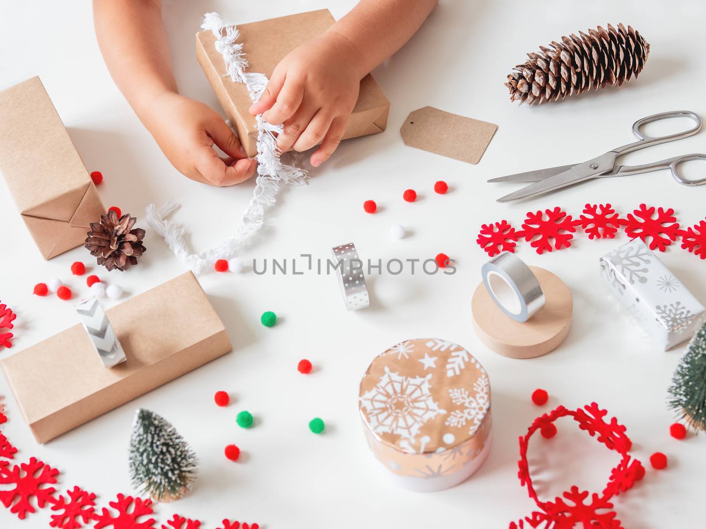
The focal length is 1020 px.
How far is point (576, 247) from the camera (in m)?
0.75
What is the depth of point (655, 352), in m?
0.70
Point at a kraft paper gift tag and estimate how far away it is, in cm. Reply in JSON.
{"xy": [447, 134], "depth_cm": 82.0}
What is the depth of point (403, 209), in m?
0.78
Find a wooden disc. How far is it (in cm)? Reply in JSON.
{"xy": [529, 330], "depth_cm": 70.2}
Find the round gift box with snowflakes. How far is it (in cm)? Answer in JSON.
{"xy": [427, 413], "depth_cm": 64.5}
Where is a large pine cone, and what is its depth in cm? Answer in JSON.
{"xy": [580, 65], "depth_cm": 81.0}
